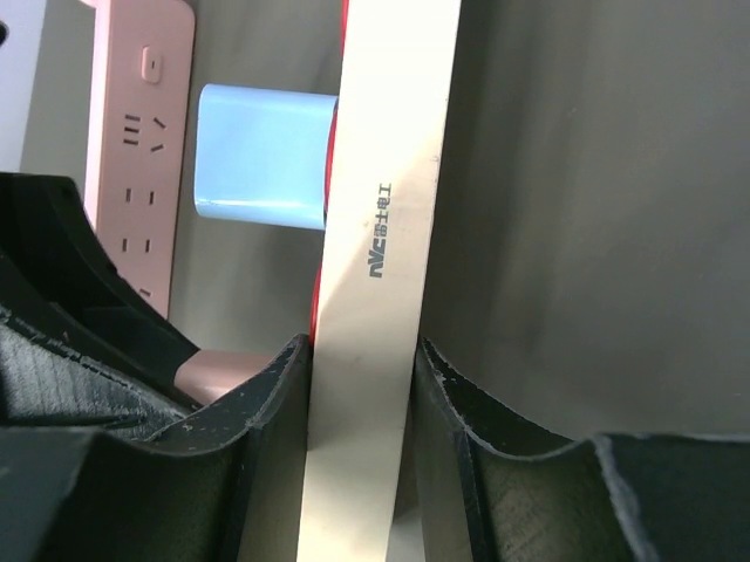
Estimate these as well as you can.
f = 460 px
After a pan to centre the power strip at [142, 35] that goes twice as far as needed, on which side of centre does the power strip end up, right or left?
Right
If someone meant to list the light blue plug and the power strip from right to left but mistakenly went left to right, which would they name first, the power strip or the light blue plug?
The power strip
If you stood opposite the camera facing the lens, which side is the light blue plug on, right or left?
Right
